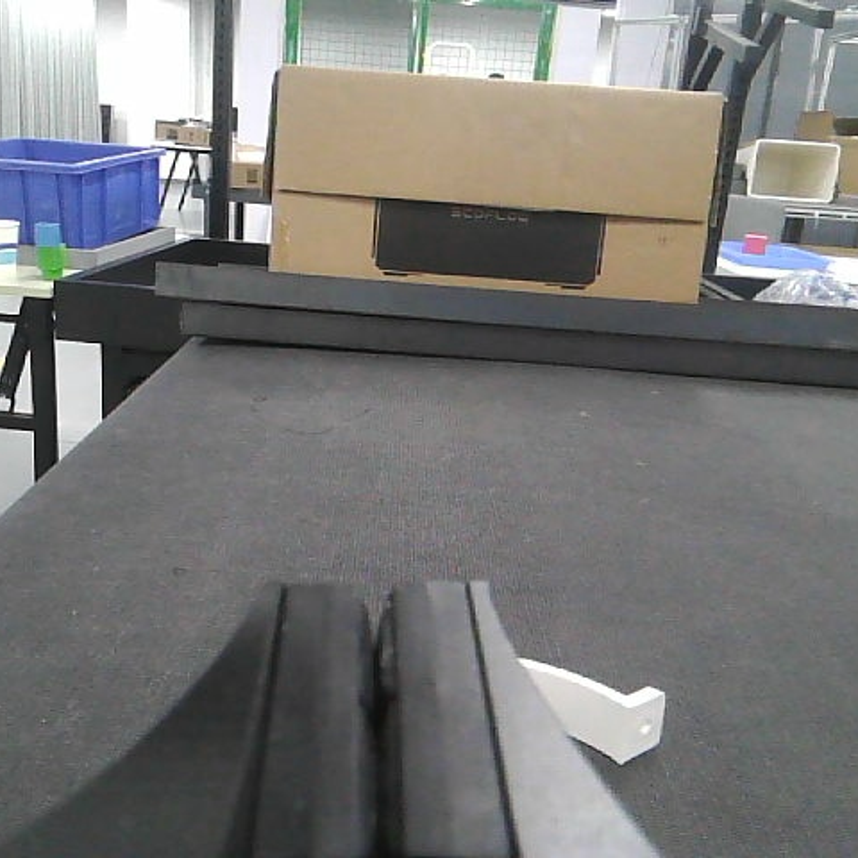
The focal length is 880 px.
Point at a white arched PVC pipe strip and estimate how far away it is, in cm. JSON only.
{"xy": [619, 724], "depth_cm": 35.0}
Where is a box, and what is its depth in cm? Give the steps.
Position in the image: (404, 186)
Edges: (271, 168), (708, 198)
Size in pixels = sqrt((708 - 271)^2 + (198 - 168)^2) = 438 px
Real size: about 48.5 cm
Distance = focal length * real size / size in pixels = 880 * 48.5 / 438 = 97.4 cm
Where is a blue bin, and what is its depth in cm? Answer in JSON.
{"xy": [99, 188], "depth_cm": 180.1}
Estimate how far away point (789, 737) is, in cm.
37.0
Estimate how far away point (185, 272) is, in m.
1.004
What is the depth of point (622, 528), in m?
0.562
